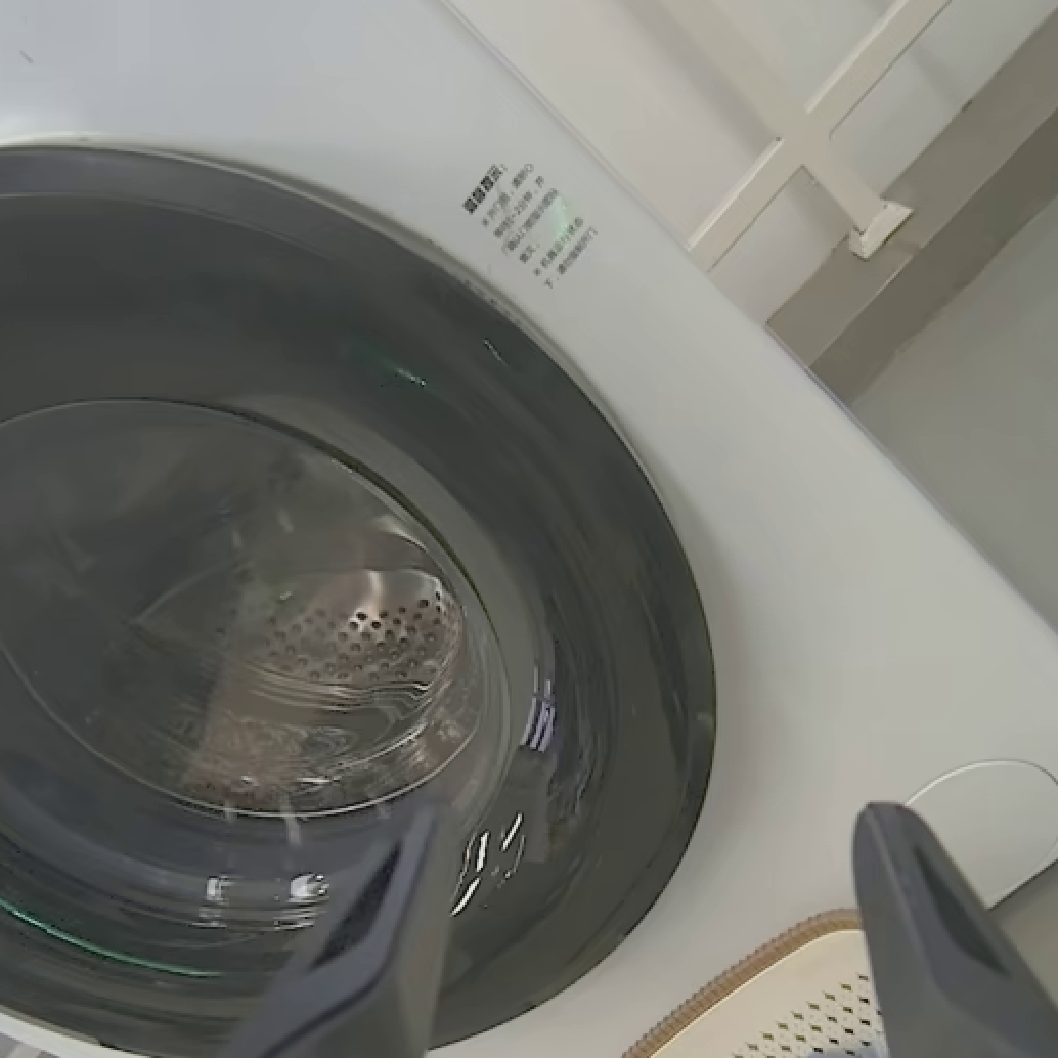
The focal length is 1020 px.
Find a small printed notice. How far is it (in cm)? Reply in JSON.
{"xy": [537, 228], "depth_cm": 37.7}
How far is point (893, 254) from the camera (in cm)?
113.1
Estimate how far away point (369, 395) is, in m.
0.39
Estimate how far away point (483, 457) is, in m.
0.39
